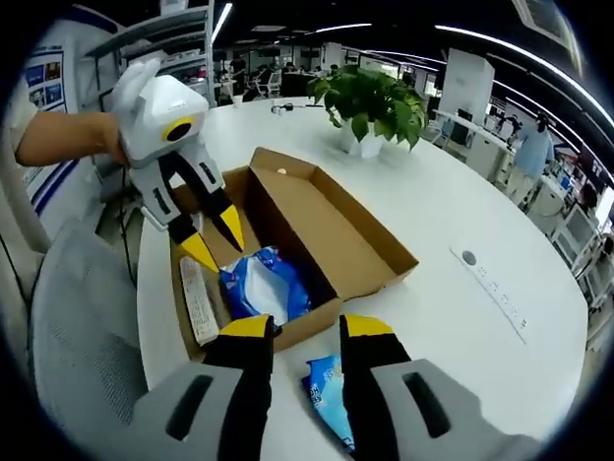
For this image, is pixel column 296, row 285 less than 40 centimeters away from the camera? Yes
Where along the depth axis is pixel column 211, row 73, counting from the camera? Approximately 140.9 centimeters
In this image, is pixel column 401, row 107 over 80 centimeters away from the camera? No
From the camera's point of view, which is nearer: pixel column 336, row 311 or pixel column 140, row 180? Pixel column 140, row 180
Estimate depth: pixel column 251, row 52. Approximately 418.8 centimeters
What's the depth to pixel column 307, row 168? Approximately 43.5 centimeters
